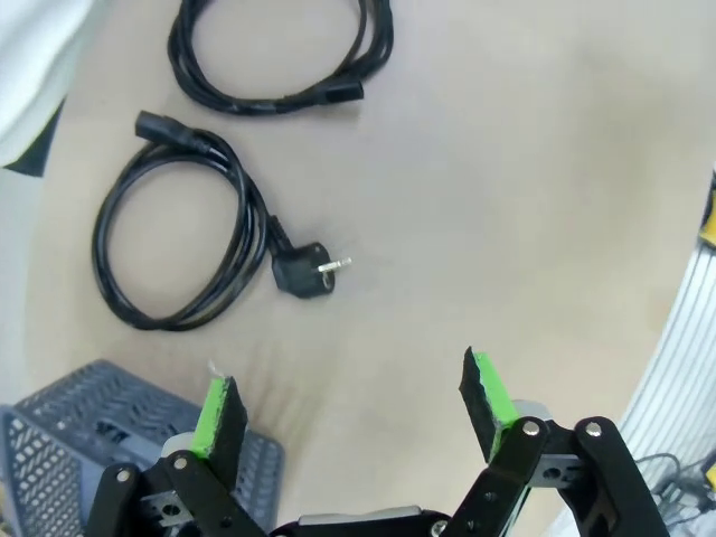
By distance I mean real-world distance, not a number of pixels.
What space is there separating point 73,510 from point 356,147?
489 mm

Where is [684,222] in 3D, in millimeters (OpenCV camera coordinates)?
(307, -50, 296)

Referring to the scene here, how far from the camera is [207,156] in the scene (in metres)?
0.274

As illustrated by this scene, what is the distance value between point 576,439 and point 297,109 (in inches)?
10.23

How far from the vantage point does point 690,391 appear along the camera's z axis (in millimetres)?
489

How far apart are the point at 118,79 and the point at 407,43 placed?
0.241 m

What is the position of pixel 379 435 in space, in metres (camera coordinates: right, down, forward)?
(0.016, 0.137, 0.327)

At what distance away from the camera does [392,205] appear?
0.963ft

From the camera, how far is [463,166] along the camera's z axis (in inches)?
11.37

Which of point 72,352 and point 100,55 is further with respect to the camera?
point 72,352

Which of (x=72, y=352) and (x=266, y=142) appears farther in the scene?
(x=72, y=352)

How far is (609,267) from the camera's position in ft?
0.994

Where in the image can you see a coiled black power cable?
(169, 252)

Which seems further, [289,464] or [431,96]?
[289,464]

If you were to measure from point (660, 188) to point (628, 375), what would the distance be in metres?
0.178

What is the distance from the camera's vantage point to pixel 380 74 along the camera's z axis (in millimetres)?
276

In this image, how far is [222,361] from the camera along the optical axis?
31.4cm

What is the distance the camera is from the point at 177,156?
0.274m
